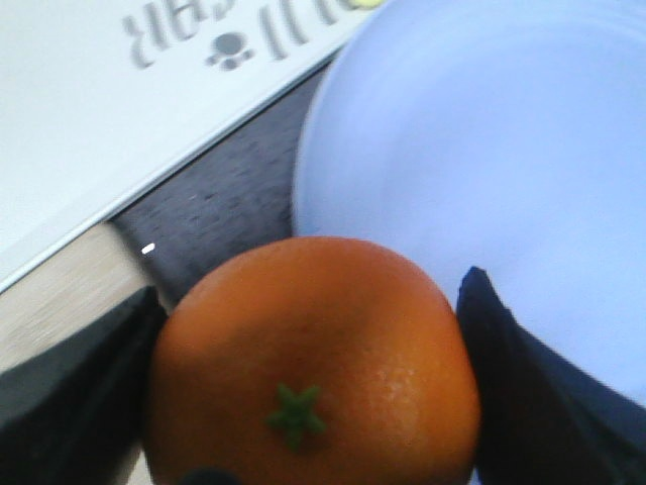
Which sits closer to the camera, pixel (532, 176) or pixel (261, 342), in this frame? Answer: pixel (261, 342)
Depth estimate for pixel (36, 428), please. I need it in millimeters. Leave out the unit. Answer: 67
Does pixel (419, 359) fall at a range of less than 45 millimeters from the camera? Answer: No
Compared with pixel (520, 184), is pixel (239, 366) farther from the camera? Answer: No
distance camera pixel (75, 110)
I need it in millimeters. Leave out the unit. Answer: 229
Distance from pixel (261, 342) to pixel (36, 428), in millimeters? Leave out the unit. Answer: 34
